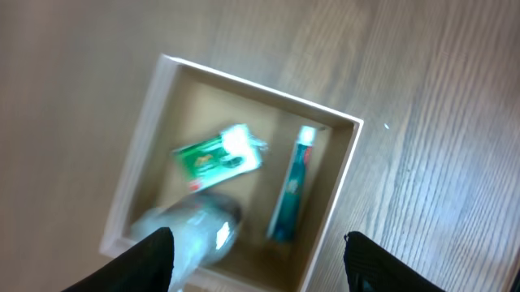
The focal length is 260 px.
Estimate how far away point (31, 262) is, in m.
0.362
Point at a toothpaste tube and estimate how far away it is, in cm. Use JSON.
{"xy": [284, 219], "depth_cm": 33.6}
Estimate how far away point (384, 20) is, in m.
0.336
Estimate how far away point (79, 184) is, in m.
0.357
